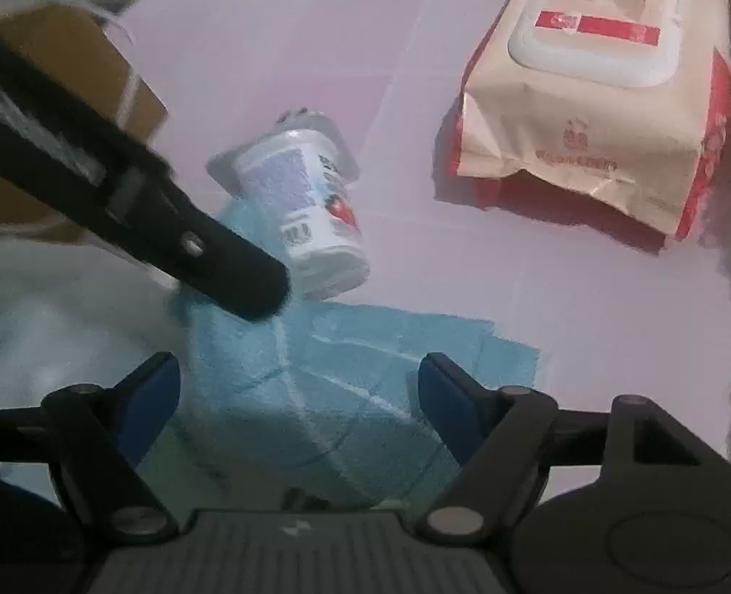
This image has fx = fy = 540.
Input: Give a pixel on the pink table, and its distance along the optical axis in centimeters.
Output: [434, 36], 26.4 cm
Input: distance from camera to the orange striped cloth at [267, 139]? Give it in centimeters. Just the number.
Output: Not in frame
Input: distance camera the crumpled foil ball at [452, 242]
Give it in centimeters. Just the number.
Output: Not in the image
